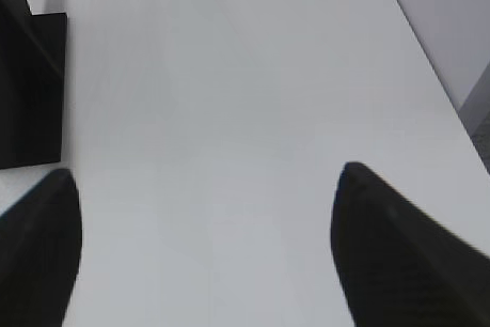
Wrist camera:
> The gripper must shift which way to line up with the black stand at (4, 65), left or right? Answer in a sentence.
The black stand at (4, 65) lies to the gripper's left.
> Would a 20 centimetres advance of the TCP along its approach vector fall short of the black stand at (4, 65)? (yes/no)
Yes.
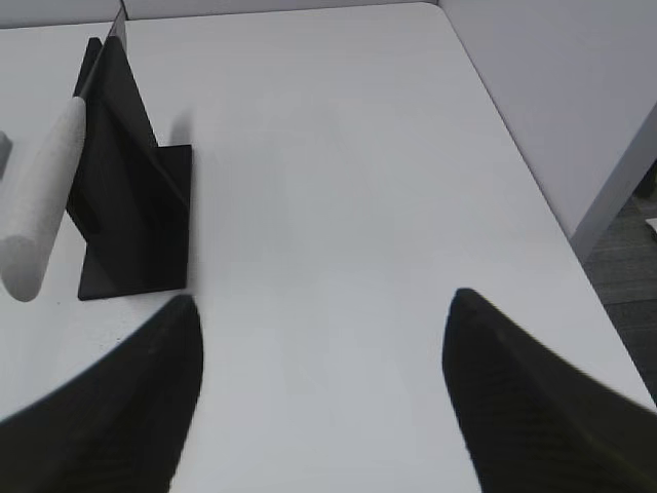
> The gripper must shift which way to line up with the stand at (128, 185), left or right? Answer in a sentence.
The stand at (128, 185) lies to the gripper's left.
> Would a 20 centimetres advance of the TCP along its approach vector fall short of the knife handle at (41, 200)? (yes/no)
No.
